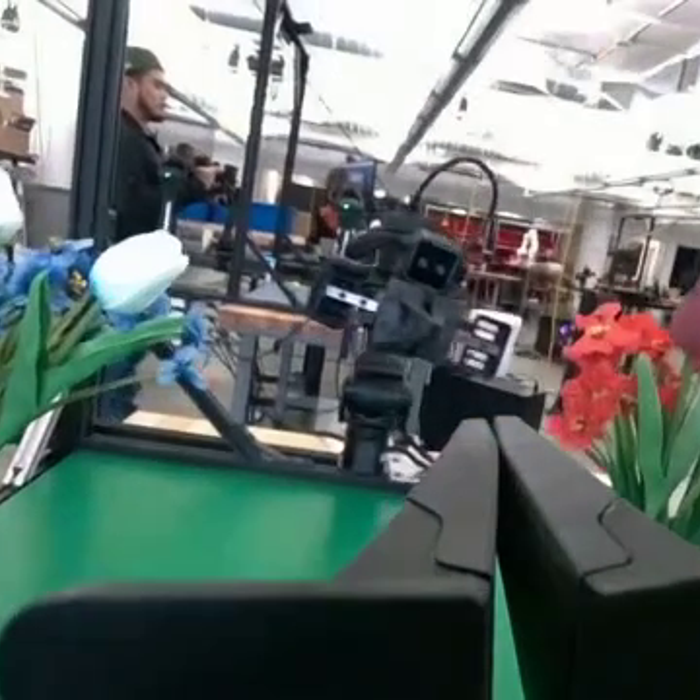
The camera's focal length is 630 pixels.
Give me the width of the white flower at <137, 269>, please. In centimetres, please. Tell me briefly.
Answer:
3.0 centimetres or so.
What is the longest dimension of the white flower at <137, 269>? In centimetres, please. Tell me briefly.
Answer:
4.7 centimetres or so.
